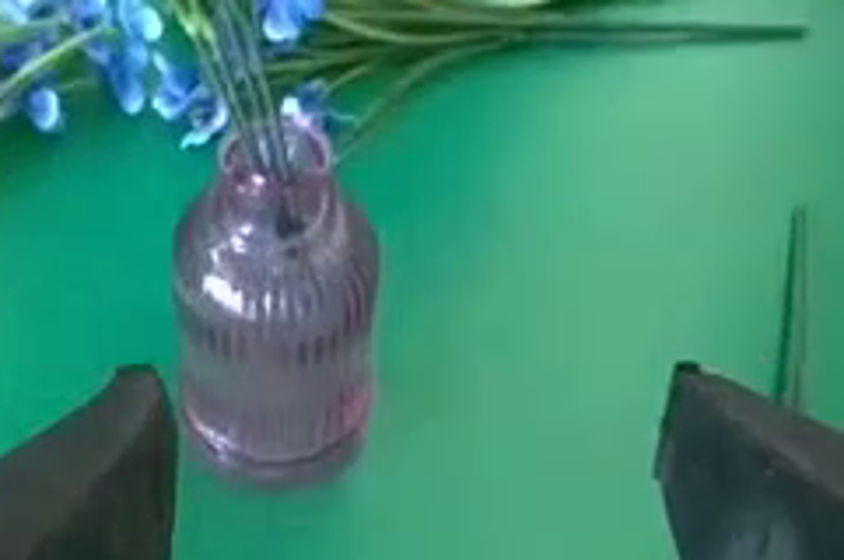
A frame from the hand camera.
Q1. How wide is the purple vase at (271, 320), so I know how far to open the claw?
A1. ~56 millimetres

